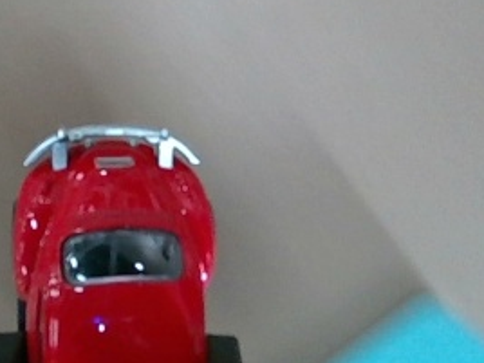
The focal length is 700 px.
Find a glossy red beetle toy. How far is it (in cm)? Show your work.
Position in the image: (114, 242)
Edges: (27, 340), (204, 340)
Apparent size = 204 - 27 = 177 px
Actual size ~ 3.7 cm
Depth = focal length * actual size / apparent size = 700 * 3.7 / 177 = 14.6 cm
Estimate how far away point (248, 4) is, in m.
0.306
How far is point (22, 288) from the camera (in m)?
0.163
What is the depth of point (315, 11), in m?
0.308
